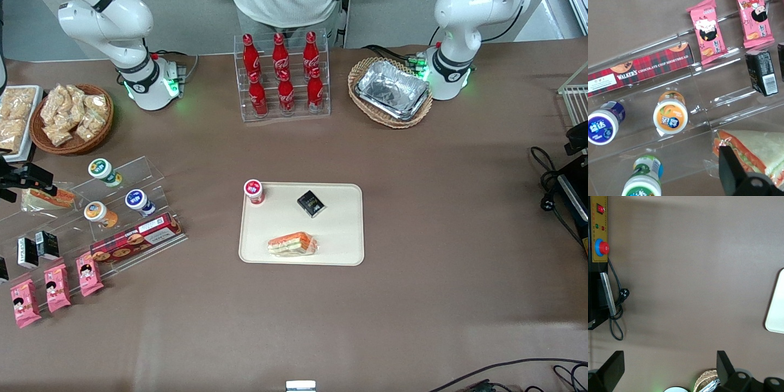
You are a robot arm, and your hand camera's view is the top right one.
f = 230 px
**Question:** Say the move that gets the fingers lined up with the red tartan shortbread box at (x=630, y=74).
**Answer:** Left by 6.2 cm; up by 1.1 cm.

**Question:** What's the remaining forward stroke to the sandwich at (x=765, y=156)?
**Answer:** 13.4 cm.

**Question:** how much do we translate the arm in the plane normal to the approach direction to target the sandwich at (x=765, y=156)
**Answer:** Right by 13.3 cm; down by 7.8 cm.

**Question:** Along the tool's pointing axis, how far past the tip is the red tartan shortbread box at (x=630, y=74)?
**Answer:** 26.3 cm.

